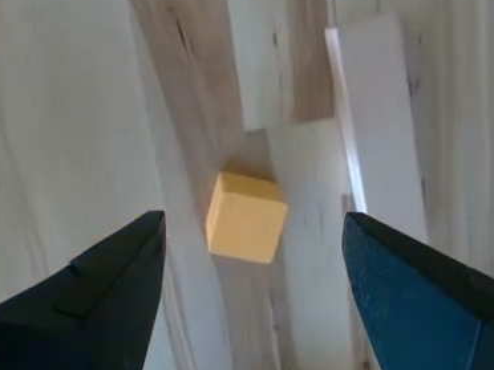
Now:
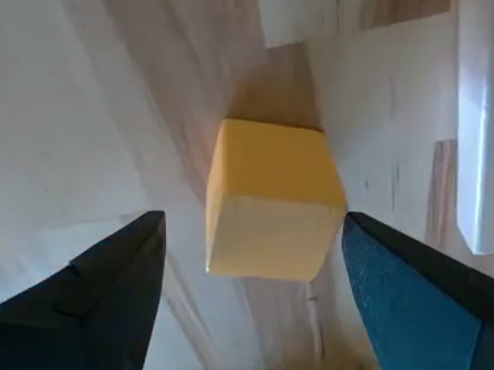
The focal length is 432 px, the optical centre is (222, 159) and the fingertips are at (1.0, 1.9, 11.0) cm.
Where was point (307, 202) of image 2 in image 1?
[269, 200]
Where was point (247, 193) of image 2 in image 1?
[236, 191]
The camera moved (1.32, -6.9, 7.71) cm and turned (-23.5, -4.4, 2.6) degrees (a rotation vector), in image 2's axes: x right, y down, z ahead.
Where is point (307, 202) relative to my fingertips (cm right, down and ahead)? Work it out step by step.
Match in image 1: (269, 200)
Lens distortion: small
Without the rotation = (269, 200) rotated by (23.5, 4.4, -2.6) degrees = (304, 14)
Parallax in y = 14 − 202 = -188 px
Pixels from centre = 14 − 159 = -145 px
Depth = (focal length × move down − pixels from centre × move ahead) / parallax = (432 × (-6.9) − (-145) × 7.71) / (-188) = (-2980.8 − (-1117.95)) / (-188) = -1862.85 / (-188) = 9.9 cm
Right of the camera = (x − centre x) × depth / focal length = (307 − 222) × 9.9 / 432 = 1.9 cm
Down from the camera = (y − centre y) × depth / focal length = (202 − 159) × 9.9 / 432 = 1.0 cm
From the fingertips = (right, down, depth) − fingertips = (1.9, 1.0, 9.9) − (1.0, 1.9, 11.0) = (0.9, -0.9, -1.1) cm
If I closed now, would that point be between the fingertips? maybe
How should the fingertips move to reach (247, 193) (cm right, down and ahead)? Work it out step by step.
Match in image 1: (236, 191)
Lens distortion: small
Without the rotation = (236, 191) rotated by (23.5, 4.4, -2.6) degrees = (269, 6)
Parallax in y = 6 − 193 = -187 px
Pixels from centre = 6 − 159 = -153 px
Depth = (focal length × move down − pixels from centre × move ahead) / parallax = (432 × (-6.9) − (-153) × 7.71) / (-187) = (-2980.8 − (-1179.63)) / (-187) = -1801.17 / (-187) = 9.6 cm
Right of the camera = (x − centre x) × depth / focal length = (247 − 222) × 9.6 / 432 = 0.6 cm
Down from the camera = (y − centre y) × depth / focal length = (193 − 159) × 9.6 / 432 = 0.8 cm
From the fingertips = (right, down, depth) − fingertips = (0.6, 0.8, 9.6) − (1.0, 1.9, 11.0) = (-0.4, -1.1, -1.4) cm
If I closed now, would that point be between the fingertips? maybe
